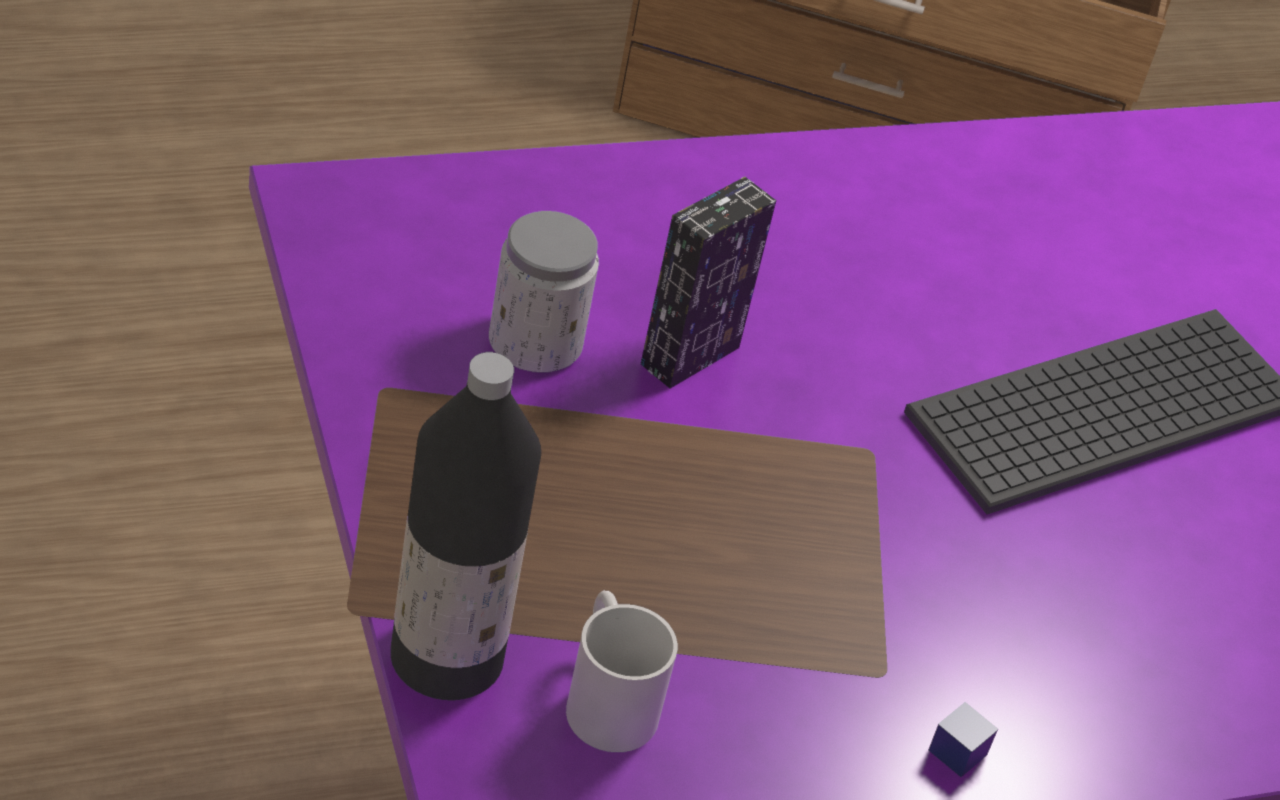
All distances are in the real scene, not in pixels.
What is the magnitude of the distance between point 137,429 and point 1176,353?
155.1 centimetres

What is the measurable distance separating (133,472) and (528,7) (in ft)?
4.05

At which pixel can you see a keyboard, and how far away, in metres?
(1098, 410), 2.172 metres

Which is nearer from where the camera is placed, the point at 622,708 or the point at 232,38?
the point at 622,708

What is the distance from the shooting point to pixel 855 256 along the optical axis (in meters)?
2.29

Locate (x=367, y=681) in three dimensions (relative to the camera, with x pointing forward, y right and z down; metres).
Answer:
(3.025, -0.337, 0.348)

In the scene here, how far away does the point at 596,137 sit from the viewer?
385.0cm

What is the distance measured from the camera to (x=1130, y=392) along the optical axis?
2.19 m

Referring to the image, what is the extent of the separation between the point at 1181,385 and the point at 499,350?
2.035ft

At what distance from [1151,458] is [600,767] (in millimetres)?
622

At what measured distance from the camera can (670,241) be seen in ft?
6.69

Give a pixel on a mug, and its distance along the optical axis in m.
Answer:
[613,697], 1.797 m

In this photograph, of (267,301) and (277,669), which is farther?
(267,301)

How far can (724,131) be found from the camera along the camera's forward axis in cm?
385.3

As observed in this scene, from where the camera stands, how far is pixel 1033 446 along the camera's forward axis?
212.3 centimetres

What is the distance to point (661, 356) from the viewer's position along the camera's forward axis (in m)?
2.12

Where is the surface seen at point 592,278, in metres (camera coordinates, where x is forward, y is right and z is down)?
(2.063, -0.040, -0.102)

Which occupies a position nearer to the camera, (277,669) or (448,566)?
(448,566)

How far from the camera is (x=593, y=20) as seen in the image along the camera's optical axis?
13.344 feet
